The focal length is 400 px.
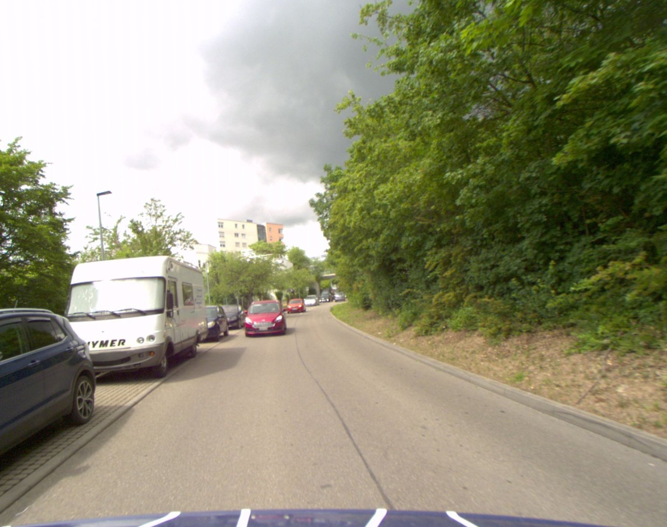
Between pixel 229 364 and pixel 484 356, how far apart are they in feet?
20.6

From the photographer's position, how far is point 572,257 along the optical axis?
7.72m

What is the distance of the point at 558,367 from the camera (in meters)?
6.67

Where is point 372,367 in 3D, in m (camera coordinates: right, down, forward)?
(0.85, 2.51, 9.86)

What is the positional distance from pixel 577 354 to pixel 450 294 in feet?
14.7

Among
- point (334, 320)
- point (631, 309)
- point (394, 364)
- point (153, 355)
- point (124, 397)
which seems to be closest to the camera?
point (631, 309)

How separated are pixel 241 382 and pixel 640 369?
625cm

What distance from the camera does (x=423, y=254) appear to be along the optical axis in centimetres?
1234

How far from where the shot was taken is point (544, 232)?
780 cm

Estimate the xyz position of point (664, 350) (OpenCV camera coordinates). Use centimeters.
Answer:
(379, 108, 564)

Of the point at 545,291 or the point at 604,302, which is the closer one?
the point at 604,302

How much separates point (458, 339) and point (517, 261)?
2.64m

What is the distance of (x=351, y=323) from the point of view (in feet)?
70.2

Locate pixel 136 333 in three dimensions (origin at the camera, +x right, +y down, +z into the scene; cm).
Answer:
(-389, 135, 720)

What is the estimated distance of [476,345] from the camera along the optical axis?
9351mm

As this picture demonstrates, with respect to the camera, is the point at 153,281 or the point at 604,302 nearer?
the point at 604,302

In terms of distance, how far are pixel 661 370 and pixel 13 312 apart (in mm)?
14325

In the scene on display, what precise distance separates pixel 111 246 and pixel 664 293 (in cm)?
4485

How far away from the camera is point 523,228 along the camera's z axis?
7.59 meters

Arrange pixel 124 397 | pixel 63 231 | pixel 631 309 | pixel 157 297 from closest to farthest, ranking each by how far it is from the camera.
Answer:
pixel 631 309, pixel 124 397, pixel 157 297, pixel 63 231

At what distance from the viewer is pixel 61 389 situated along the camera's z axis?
403cm

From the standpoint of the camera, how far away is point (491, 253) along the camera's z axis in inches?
375
